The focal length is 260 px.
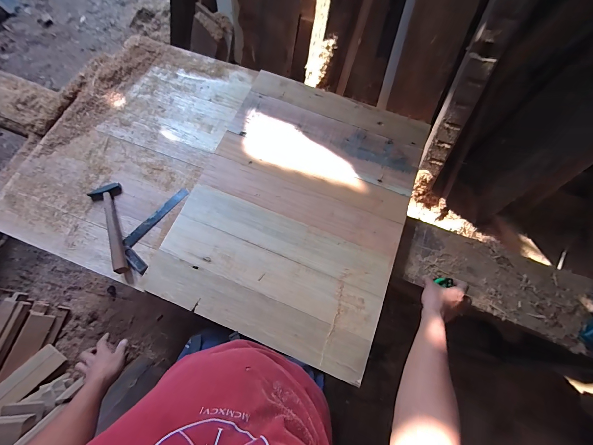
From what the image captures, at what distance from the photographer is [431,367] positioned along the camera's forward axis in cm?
46.5

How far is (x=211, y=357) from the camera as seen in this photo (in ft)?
1.282

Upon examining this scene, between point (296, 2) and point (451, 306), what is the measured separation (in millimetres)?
1244

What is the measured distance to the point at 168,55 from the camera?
3.213 feet

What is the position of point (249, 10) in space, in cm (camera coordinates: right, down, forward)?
(-21.9, -99.6, 122.9)

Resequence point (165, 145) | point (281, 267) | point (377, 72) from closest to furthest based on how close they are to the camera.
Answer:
point (281, 267)
point (165, 145)
point (377, 72)

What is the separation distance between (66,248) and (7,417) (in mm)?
932

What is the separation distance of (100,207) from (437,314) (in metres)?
0.943

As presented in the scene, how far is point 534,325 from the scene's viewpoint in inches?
27.72

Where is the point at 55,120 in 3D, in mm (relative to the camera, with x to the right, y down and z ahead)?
(-822, -347, 892)

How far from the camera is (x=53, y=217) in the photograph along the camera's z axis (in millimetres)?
772

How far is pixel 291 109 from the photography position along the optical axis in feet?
2.885

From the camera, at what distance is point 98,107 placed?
896 mm

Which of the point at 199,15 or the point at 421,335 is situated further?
the point at 199,15

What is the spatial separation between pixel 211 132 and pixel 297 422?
0.836 meters

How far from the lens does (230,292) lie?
0.685 metres

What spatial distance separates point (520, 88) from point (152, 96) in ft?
4.978

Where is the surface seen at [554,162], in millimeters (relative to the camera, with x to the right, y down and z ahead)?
(1065, -249, 1081)

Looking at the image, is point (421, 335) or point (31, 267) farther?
point (31, 267)

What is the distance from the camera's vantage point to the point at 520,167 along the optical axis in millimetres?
1169

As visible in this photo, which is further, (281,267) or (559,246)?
(559,246)

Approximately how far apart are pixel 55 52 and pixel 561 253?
126.06 inches

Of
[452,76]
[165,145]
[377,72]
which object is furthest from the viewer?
[377,72]
